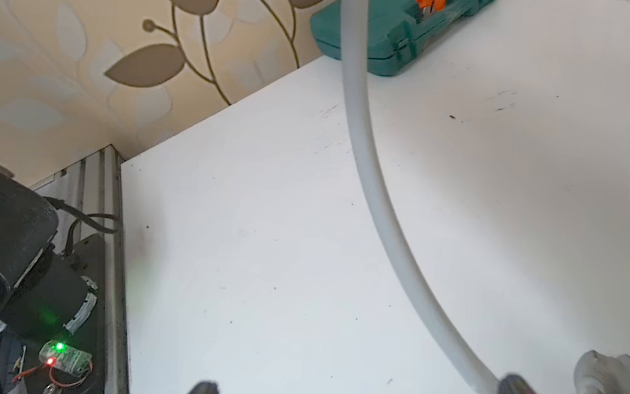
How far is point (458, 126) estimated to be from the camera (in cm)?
44.9

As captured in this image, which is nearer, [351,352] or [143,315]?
[351,352]

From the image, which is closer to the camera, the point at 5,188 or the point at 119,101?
the point at 5,188

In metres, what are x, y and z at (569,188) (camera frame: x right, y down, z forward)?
(0.219, -0.007, 0.348)

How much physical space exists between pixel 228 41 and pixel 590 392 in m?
0.640

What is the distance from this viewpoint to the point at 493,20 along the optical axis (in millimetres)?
576

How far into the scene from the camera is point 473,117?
17.77 inches

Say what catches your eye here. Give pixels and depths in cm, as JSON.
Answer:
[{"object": "plug", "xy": [620, 383], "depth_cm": 23.2}]

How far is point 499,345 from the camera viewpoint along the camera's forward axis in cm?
28.8

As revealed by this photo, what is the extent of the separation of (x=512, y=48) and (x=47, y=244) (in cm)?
54.3

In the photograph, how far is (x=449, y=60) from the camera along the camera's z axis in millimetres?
544

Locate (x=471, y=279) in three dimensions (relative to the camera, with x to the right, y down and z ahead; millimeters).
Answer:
(124, 59, 327)

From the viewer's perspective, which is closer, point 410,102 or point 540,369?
point 540,369

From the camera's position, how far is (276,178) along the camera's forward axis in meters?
0.499

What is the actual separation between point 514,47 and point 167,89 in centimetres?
52.1

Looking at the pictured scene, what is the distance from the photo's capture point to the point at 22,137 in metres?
0.645

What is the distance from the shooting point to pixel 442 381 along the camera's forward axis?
0.287 meters

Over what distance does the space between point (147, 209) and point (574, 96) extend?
0.507 metres
